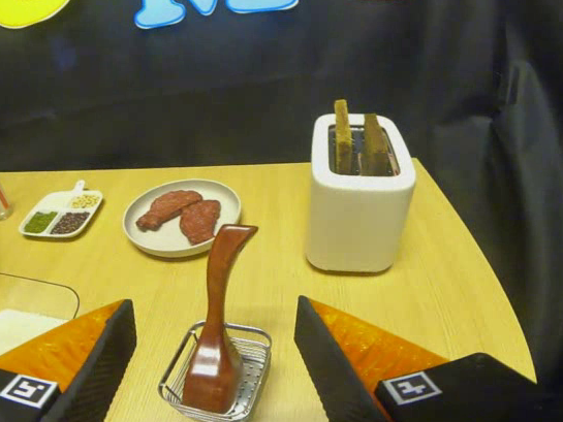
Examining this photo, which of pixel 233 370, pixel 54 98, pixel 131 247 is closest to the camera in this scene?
pixel 233 370

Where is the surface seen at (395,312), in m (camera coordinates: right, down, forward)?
(0.144, 0.143, 0.377)

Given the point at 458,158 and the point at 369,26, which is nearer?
the point at 369,26

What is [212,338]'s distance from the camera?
247mm

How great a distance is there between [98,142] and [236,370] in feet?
2.265

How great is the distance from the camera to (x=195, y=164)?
0.746m

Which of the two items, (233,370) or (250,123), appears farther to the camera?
(250,123)

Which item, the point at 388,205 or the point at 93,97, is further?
the point at 93,97

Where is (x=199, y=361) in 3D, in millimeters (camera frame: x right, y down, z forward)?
(-56, 136, 230)

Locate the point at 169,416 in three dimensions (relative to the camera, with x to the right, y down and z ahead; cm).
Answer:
(-9.6, 24.5, 26.3)

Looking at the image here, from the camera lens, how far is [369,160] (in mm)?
367

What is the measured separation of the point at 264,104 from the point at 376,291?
0.498 metres

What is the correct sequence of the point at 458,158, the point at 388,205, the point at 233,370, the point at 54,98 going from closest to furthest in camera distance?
the point at 233,370 < the point at 388,205 < the point at 54,98 < the point at 458,158

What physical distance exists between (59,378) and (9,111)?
34.92 inches

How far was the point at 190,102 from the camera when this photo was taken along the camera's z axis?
0.664 meters

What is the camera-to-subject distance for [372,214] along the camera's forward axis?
36.8cm

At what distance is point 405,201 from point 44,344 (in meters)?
0.357

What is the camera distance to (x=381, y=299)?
39.5 cm

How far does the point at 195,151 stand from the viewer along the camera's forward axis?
728 mm

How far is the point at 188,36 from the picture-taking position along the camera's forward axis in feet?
1.905

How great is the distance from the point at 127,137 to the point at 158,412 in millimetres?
657

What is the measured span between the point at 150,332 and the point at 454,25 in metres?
0.921

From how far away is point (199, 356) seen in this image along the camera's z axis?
0.234 metres
